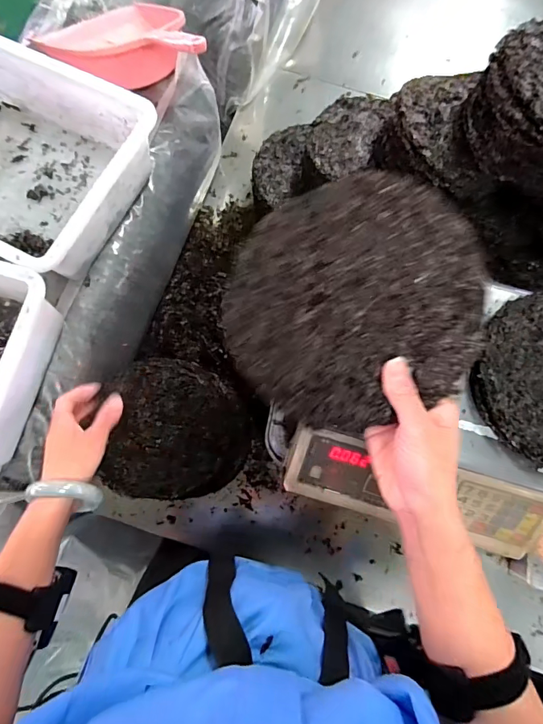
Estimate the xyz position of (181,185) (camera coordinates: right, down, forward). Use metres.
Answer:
(-0.152, -0.299, 0.698)

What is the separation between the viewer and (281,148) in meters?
0.77

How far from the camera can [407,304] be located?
32.1cm

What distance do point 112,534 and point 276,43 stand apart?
3.977 ft

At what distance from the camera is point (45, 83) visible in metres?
0.61

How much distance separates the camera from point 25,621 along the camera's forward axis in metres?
0.36

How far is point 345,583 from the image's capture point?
2.328 ft

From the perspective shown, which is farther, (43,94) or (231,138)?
(231,138)

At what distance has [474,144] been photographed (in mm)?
570

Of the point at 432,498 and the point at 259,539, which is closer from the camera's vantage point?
the point at 432,498

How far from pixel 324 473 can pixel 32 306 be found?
0.41m

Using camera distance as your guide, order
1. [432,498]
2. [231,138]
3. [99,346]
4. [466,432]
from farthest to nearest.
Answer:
1. [231,138]
2. [99,346]
3. [466,432]
4. [432,498]

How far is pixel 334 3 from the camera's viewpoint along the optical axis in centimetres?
98.7

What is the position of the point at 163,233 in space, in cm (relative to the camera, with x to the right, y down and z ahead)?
(-18.1, -21.5, 69.1)

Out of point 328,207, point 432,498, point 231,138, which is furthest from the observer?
point 231,138

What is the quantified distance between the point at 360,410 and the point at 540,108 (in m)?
0.43

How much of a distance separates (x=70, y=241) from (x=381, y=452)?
0.44 m

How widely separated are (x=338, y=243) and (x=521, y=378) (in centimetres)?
29.1

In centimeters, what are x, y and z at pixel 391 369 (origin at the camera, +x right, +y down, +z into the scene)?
(9.3, 0.6, 31.9)

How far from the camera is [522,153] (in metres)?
0.53

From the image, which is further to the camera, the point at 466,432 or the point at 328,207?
the point at 466,432

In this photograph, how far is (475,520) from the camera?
53.0cm

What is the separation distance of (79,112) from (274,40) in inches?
20.22
